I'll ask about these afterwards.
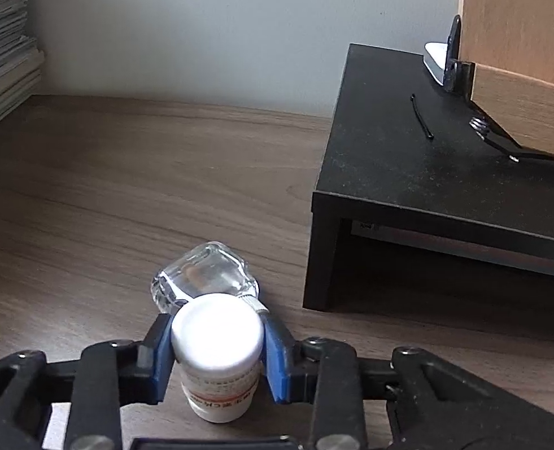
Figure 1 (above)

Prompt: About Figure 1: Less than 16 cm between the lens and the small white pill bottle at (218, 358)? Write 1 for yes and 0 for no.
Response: 1

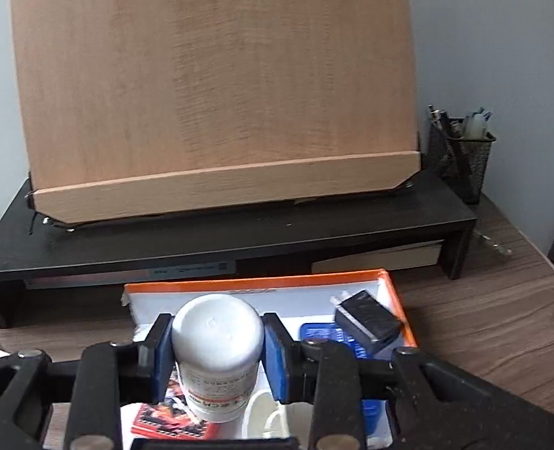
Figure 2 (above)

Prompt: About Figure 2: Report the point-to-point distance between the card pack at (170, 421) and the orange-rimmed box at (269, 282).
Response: Around 14.2 cm.

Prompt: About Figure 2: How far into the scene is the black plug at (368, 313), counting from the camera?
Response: Around 31.0 cm.

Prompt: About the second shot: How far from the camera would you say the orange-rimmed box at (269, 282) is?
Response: Around 35.6 cm.

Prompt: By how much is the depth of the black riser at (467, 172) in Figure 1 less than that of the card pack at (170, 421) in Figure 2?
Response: 8.8 cm.

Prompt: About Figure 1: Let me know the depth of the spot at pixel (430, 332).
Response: Around 20.6 cm.

